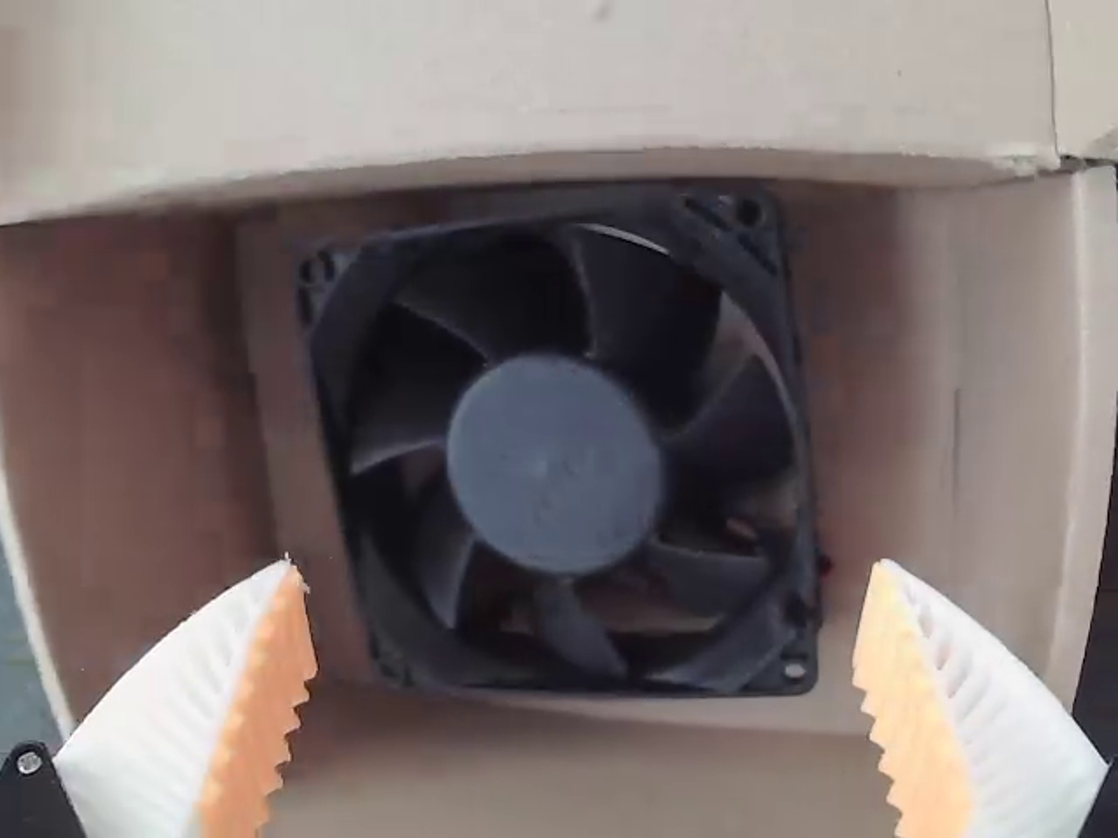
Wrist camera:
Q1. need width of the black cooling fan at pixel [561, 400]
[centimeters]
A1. 9.3

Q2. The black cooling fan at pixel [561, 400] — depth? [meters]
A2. 0.180

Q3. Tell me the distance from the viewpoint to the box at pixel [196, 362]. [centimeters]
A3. 20.2

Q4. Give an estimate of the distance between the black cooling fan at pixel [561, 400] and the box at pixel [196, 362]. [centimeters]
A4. 8.6

